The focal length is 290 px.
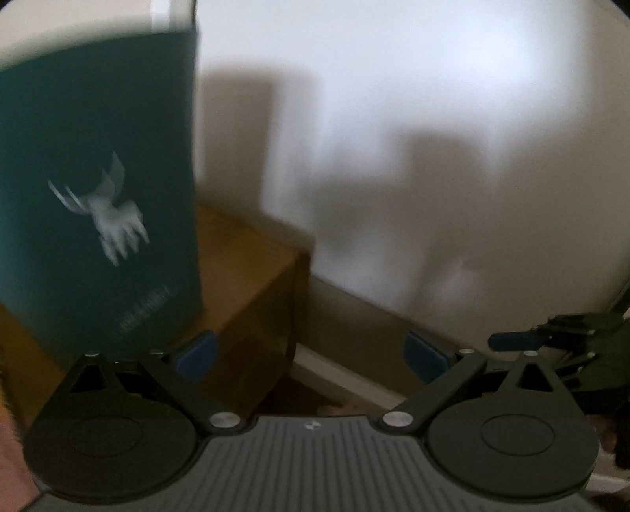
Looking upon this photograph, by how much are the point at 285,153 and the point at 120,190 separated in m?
0.310

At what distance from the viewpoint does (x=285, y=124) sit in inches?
15.29

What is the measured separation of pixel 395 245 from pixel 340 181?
0.119m

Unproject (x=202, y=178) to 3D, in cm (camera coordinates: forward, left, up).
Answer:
(52.5, 21.3, 16.3)

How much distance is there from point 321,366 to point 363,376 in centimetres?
9.3

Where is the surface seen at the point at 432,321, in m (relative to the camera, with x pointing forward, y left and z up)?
(0.435, -0.190, -0.094)

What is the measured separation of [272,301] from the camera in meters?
0.373

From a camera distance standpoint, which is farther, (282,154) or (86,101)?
(282,154)

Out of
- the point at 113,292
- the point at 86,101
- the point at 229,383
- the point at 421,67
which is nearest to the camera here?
the point at 86,101

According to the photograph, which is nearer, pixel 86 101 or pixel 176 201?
pixel 86 101

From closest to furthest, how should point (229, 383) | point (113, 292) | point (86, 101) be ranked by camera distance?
point (86, 101) → point (113, 292) → point (229, 383)

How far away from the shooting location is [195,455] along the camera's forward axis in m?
0.048

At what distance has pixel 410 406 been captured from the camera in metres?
0.066

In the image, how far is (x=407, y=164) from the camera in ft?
1.110

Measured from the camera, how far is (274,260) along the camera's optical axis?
37.2cm

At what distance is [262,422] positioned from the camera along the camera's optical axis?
0.198 ft

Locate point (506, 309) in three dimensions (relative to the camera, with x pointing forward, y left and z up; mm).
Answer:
(358, -282, -68)

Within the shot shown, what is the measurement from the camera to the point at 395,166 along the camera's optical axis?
13.68 inches

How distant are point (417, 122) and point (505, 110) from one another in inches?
4.30

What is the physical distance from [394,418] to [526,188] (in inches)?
13.35

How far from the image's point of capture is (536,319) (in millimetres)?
335

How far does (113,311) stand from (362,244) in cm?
34.3
